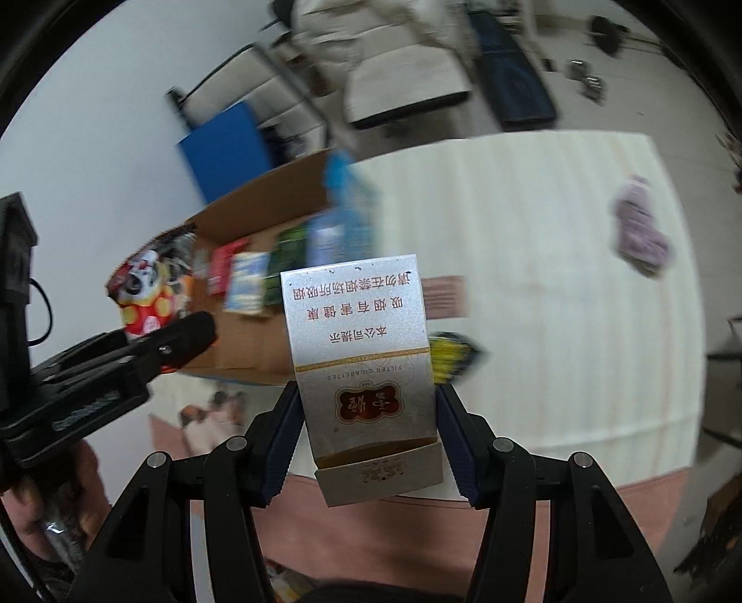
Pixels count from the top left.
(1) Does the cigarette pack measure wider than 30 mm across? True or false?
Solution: true
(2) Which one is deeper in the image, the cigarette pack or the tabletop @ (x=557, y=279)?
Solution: the tabletop
